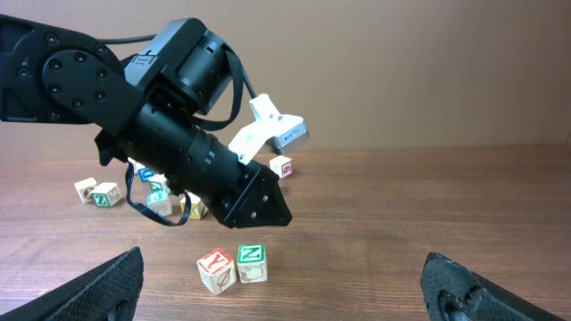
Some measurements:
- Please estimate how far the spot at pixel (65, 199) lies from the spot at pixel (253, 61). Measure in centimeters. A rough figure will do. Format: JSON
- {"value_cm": 44}
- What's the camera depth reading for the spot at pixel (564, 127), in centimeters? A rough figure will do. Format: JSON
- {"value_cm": 58}
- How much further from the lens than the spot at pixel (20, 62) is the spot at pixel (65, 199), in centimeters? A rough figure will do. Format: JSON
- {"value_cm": 37}
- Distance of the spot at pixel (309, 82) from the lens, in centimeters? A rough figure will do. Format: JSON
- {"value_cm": 58}
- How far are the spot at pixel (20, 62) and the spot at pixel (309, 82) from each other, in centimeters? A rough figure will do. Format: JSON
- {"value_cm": 48}
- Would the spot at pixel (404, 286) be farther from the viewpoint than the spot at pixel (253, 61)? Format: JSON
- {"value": false}
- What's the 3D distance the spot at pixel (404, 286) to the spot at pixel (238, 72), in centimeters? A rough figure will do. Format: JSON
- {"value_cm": 28}
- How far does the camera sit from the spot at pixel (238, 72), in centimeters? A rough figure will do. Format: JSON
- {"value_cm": 26}
